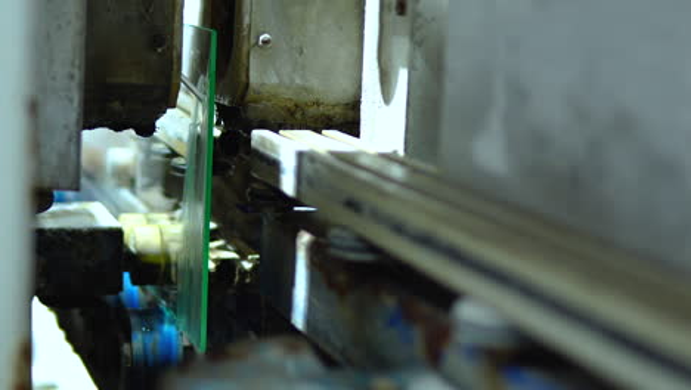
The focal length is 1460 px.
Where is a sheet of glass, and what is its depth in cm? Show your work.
Position in the image: (195, 182)
Edges: (195, 347), (198, 28)
Span in pixels = sqrt((198 - 195)^2 + (347 - 28)^2) = 319 px
Actual span ≈ 32.0 cm
Depth = focal length * actual span / span in pixels = 1460 * 32.0 / 319 = 146.5 cm
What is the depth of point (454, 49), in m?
1.13
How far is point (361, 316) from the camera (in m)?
1.04
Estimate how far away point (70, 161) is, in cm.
121.7
